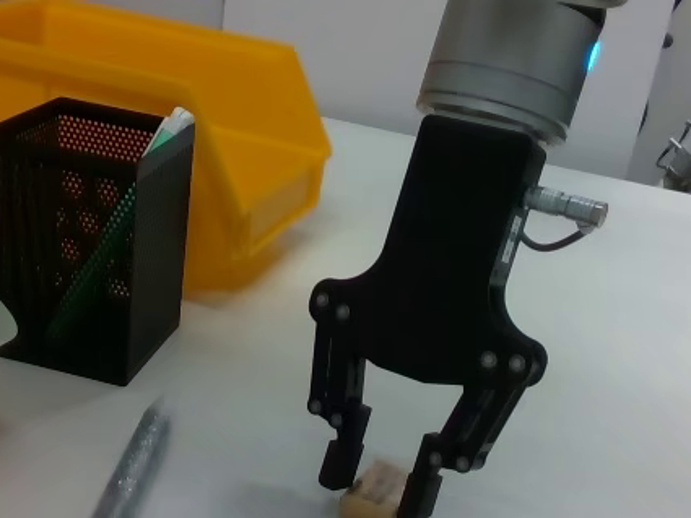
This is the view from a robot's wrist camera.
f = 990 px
Is the gap between the camera and the tiny tan eraser at (374, 502) smaller than 25 centimeters?
Answer:
no
Give me the range from the camera to pixel (121, 320). Use centimetres. Digits only.
Answer:
43.7
How far is pixel (127, 249) from where the picture was taken, in centimetres? Digits only.
Answer:
42.3
How much distance lies between pixel (121, 320) and pixel (137, 491), point to point, in centimetres? Digits only.
Answer:
9.3
Estimate the true distance between the tiny tan eraser at (374, 502) and pixel (127, 249). Use centimetres. Digits only.
Answer:
15.1
How far off is pixel (620, 137) from whoever took this picture, in centimetres? Digits only.
Answer:
92.3
